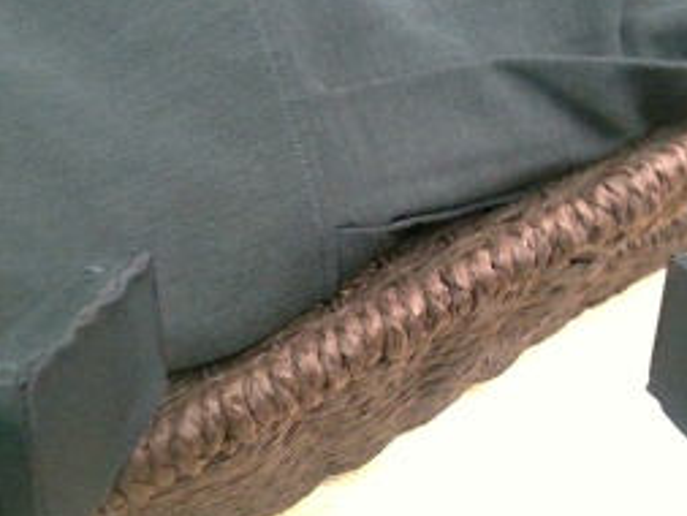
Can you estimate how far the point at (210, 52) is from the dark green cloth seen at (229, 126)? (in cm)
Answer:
2.7 cm.
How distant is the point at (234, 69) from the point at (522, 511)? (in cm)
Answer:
16.9 cm.
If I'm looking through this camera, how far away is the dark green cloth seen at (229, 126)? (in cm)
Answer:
18.6 cm.
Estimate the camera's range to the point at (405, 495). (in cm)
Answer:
18.9 cm.
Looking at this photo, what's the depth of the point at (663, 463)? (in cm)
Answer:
19.1 cm.
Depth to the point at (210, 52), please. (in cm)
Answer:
19.2 cm.
